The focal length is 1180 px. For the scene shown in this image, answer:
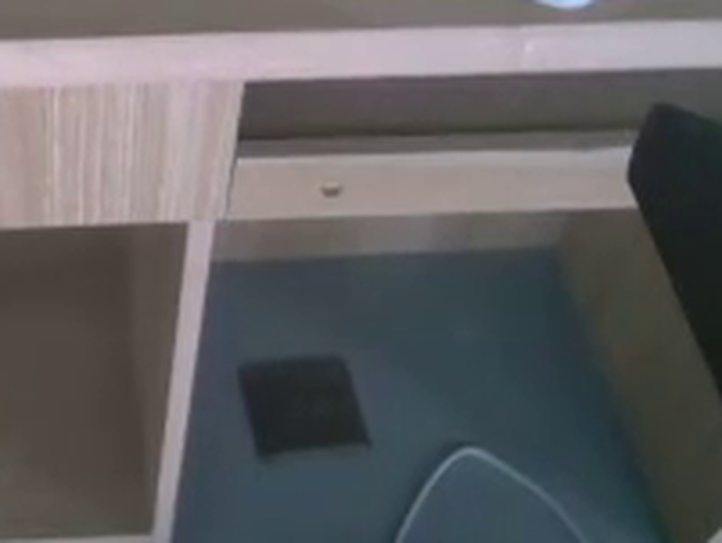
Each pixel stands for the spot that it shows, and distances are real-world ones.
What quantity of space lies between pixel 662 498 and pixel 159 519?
20.58 inches

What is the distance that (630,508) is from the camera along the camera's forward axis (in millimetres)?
1233

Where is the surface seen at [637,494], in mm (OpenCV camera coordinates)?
(250, 212, 1246)

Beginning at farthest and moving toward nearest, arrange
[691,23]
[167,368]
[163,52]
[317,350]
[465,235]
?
[465,235] → [317,350] → [167,368] → [691,23] → [163,52]

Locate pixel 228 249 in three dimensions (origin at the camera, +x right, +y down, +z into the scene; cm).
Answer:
(-14.6, -2.1, 128.4)

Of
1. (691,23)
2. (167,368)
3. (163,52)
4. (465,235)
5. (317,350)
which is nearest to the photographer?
(163,52)

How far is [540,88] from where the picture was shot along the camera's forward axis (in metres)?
0.677

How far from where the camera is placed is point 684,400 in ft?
3.899

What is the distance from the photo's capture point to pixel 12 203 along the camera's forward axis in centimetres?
59.6

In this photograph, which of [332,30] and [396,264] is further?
[396,264]

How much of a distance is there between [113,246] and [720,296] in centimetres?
103.5

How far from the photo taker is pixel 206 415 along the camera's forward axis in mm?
1175

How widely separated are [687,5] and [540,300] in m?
0.766

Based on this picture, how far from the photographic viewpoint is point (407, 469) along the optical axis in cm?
119.7

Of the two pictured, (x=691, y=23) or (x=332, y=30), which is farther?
(x=691, y=23)

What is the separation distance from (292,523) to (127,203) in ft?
1.916

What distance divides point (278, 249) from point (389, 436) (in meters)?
0.232

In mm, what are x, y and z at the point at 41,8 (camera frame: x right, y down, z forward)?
(-144, -118, 517)

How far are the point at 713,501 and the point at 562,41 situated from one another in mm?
692

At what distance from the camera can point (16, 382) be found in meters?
1.020

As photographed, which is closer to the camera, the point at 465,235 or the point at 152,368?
the point at 152,368

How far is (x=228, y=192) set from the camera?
0.632 m

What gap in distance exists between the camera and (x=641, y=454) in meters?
1.261
